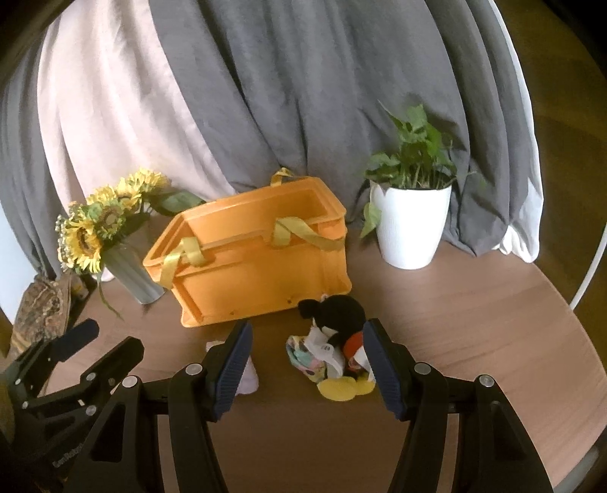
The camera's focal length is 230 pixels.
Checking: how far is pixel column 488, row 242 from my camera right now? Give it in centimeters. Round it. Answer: about 35 cm
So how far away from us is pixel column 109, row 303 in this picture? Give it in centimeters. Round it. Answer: about 45 cm
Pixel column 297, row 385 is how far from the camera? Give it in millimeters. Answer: about 256 mm
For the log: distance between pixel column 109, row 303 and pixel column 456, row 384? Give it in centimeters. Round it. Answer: about 70 cm
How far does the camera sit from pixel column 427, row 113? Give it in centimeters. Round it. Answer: about 31 cm
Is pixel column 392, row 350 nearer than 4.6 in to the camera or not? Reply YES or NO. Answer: YES
